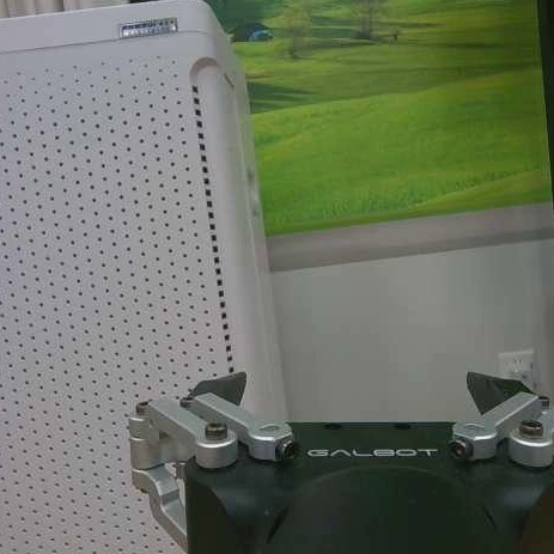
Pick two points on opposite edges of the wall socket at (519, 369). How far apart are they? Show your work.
Real size ≈ 7.7 cm
Edges: (499, 369), (533, 369)
Apparent size = 533 - 499 = 34 px
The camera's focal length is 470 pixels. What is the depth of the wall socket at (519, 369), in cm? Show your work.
Depth = focal length × real size / apparent size = 470 × 7.7 / 34 = 106.4 cm
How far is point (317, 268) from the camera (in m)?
1.11
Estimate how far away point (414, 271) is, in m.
1.11
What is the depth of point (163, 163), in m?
0.57
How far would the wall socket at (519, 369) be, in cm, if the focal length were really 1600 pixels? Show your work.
Depth = focal length × real size / apparent size = 1600 × 7.7 / 34 = 362.4 cm
